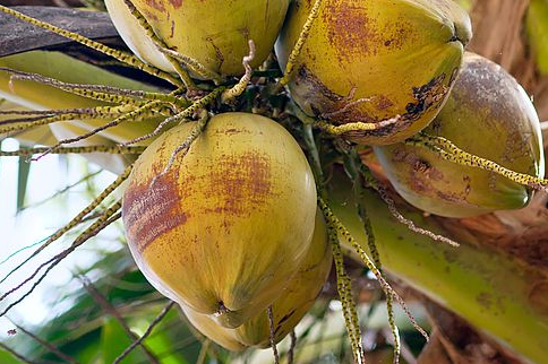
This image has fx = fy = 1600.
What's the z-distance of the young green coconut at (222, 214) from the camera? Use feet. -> 5.4
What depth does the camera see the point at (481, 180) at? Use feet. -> 6.0
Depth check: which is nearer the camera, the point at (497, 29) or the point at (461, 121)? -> point at (461, 121)
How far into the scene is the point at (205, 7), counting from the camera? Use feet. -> 5.6
